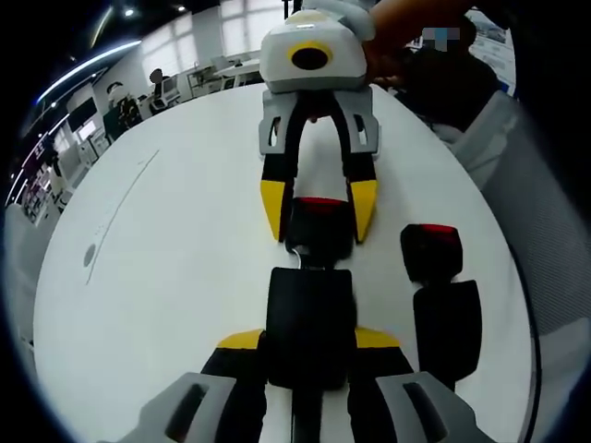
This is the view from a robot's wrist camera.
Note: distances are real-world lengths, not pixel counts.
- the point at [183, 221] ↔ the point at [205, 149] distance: 0.149 metres
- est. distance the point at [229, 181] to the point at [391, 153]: 0.218 metres
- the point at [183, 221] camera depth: 0.183 metres
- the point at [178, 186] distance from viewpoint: 0.218 metres
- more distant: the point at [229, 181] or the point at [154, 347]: the point at [229, 181]
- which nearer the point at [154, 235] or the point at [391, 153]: the point at [154, 235]
